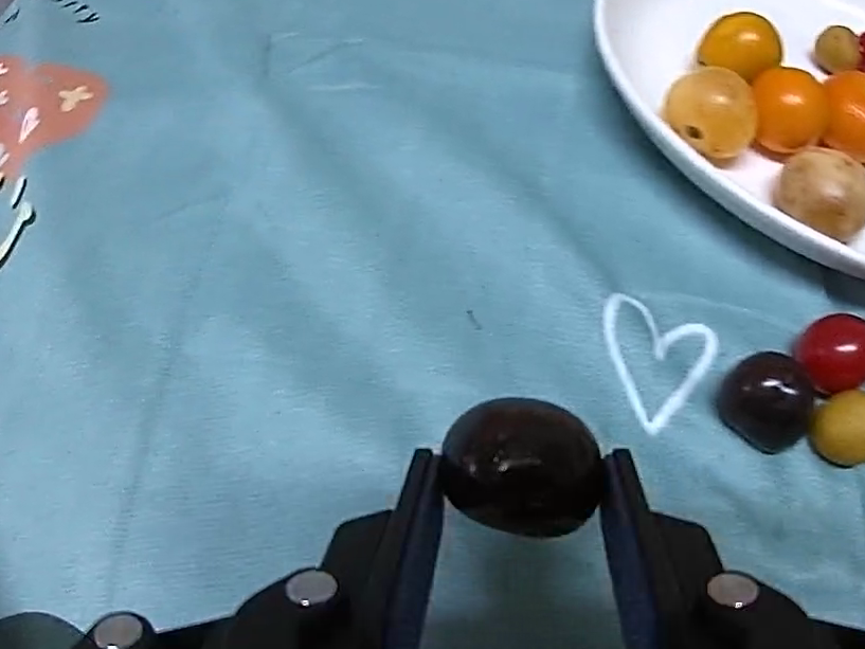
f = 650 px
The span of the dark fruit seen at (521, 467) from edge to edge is 2.9 cm.
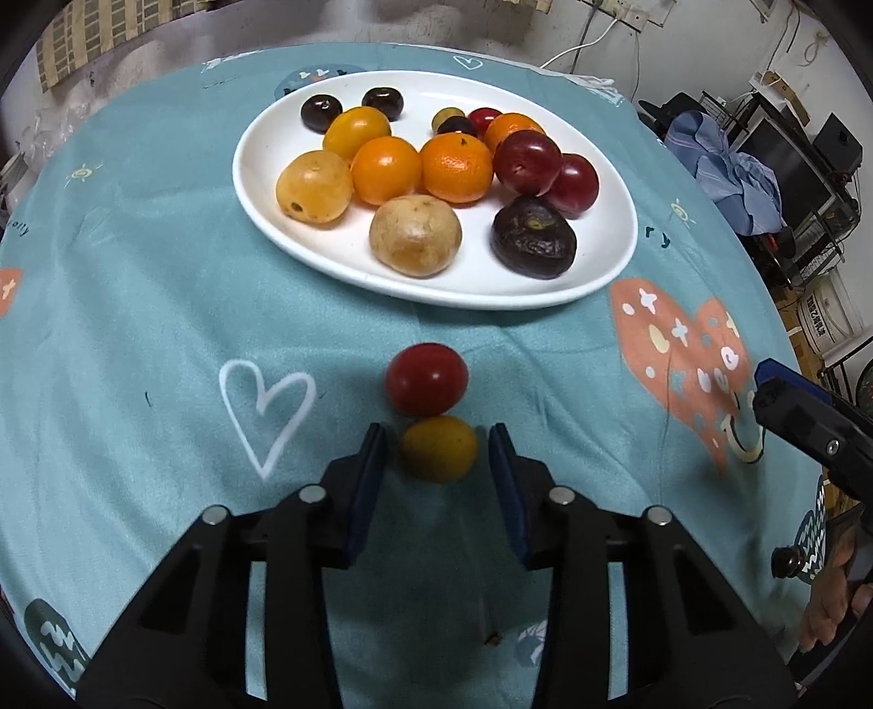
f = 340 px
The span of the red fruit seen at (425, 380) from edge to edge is 3.0 cm.
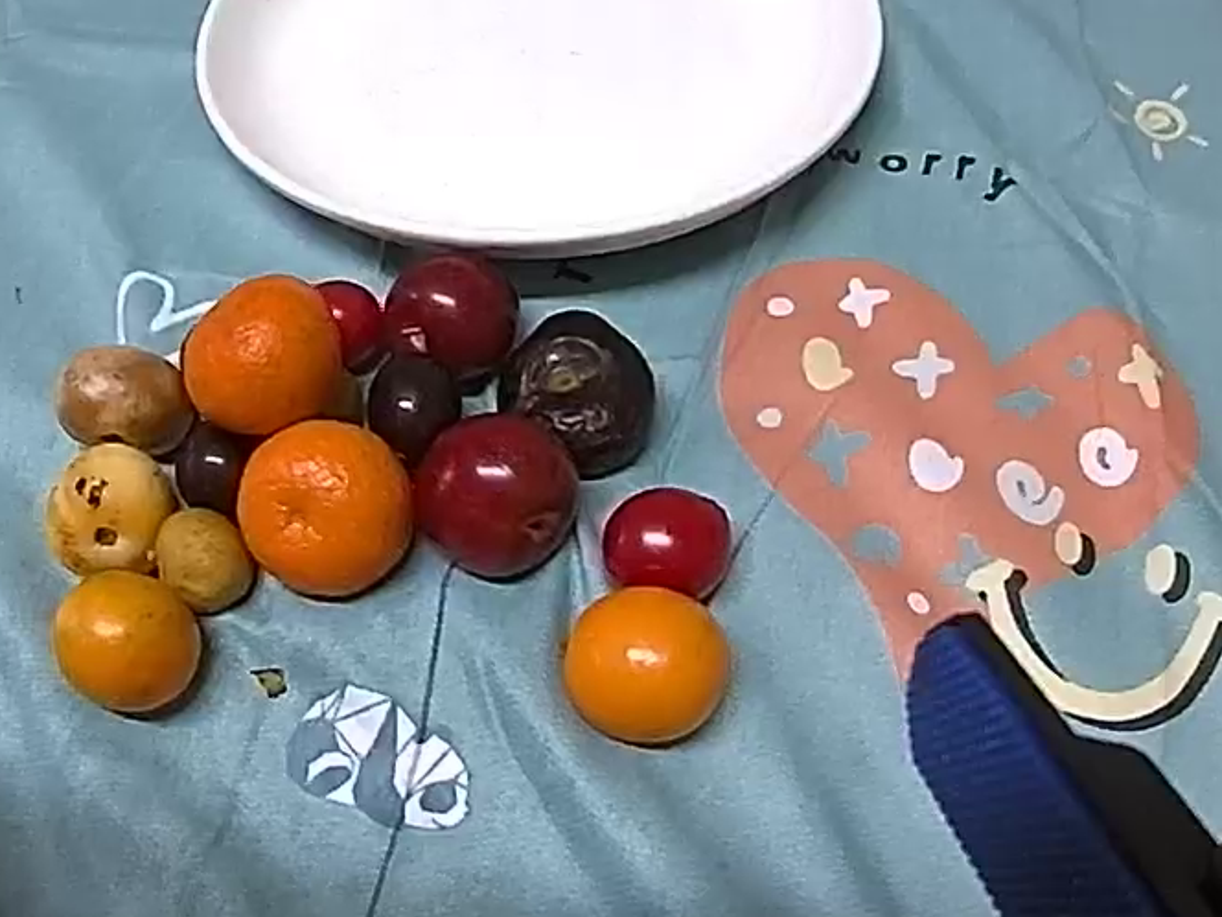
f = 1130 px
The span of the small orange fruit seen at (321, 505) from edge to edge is 4.5 cm.
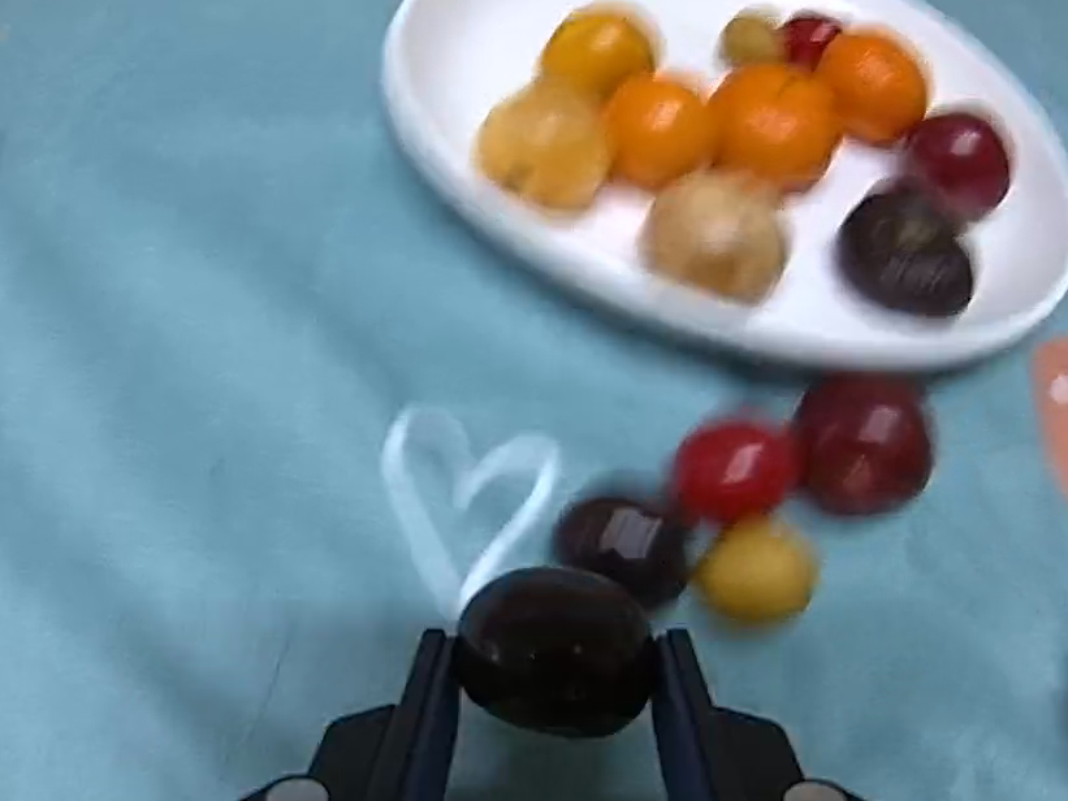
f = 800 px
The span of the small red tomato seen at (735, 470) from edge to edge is 3.1 cm.
